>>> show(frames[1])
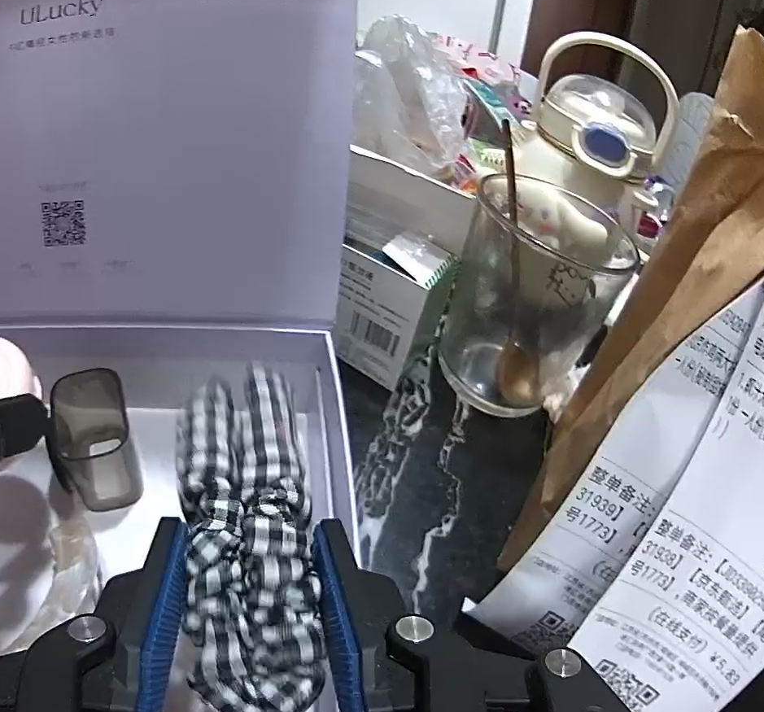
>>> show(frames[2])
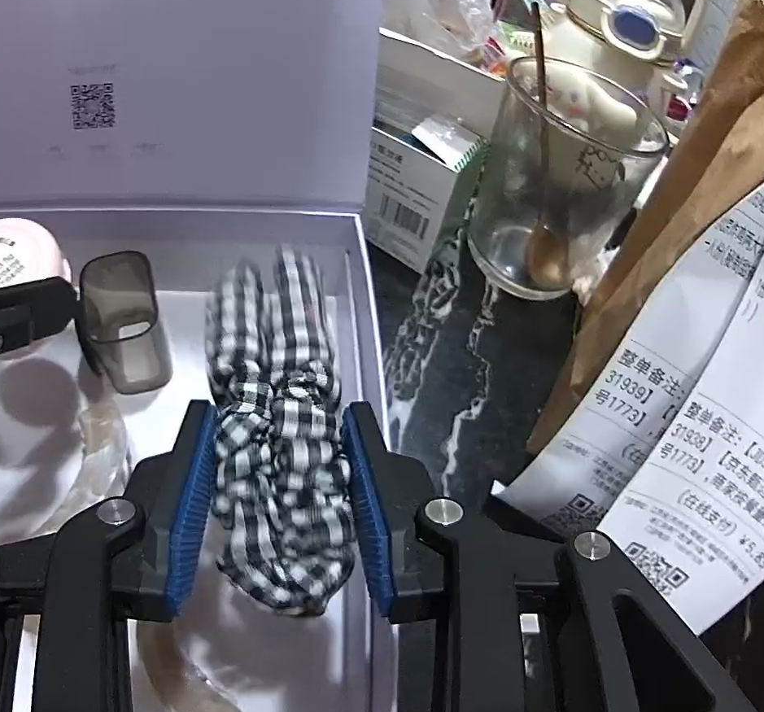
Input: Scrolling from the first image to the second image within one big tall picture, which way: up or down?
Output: down
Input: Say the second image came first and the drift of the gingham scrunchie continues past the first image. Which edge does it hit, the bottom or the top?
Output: the bottom
